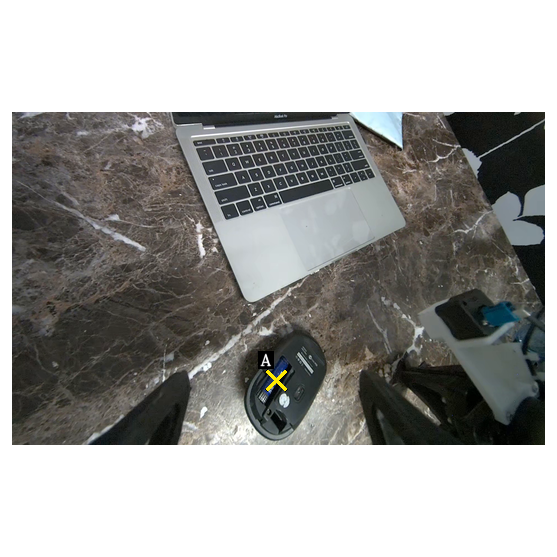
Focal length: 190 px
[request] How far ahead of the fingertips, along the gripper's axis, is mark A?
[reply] ~5.2 cm
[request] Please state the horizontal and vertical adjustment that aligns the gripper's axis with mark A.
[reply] right: 0.2 cm, down: 7.6 cm
